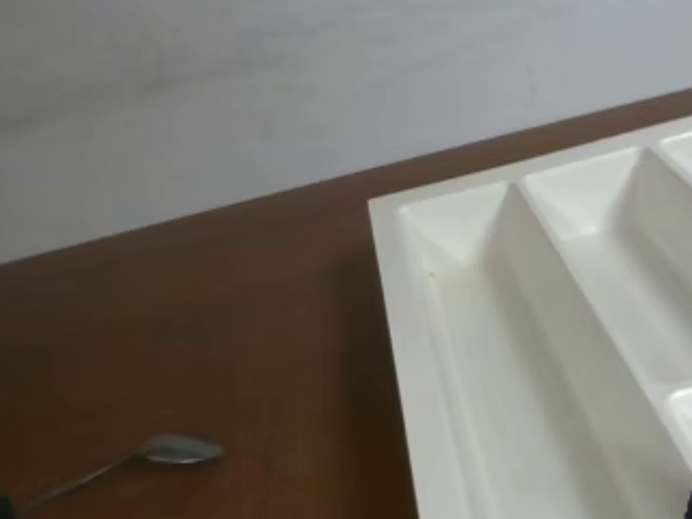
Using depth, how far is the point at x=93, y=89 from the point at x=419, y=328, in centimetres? Around 38.8 centimetres
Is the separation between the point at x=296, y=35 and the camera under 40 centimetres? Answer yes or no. No
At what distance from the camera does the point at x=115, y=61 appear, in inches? Around 22.3 inches
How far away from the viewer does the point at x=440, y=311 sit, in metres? Around 0.408 metres
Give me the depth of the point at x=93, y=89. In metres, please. Around 0.576 metres
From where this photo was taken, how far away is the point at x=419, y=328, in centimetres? Around 32.2 centimetres
